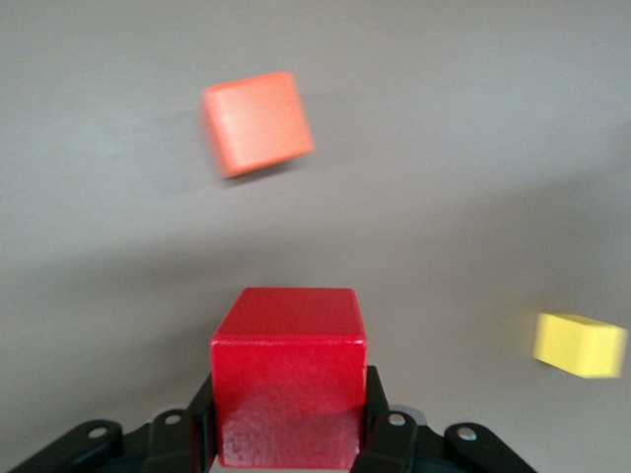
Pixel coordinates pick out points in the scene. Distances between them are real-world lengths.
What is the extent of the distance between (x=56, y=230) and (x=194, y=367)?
0.416 feet

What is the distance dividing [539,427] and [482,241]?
222mm

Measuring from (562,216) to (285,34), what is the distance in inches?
12.92

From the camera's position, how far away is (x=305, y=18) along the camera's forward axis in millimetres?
282

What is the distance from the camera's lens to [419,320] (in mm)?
339

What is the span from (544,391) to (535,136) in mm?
269

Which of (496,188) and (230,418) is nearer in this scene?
(230,418)

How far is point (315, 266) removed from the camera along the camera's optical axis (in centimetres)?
29.9

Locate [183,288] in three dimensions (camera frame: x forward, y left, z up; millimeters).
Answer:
(264, 93, -33)

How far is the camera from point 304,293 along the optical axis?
17.3 cm

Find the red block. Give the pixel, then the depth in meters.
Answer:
(289, 384), 0.128 meters

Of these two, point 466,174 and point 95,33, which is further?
point 466,174

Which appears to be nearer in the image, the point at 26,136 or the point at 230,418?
the point at 230,418

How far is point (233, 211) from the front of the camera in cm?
27.3

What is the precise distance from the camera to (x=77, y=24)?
230 millimetres

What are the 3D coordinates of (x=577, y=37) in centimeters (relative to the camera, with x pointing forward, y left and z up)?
(38.4, -26.2, 20.6)

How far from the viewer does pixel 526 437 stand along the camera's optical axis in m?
0.402

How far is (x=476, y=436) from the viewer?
0.338 ft
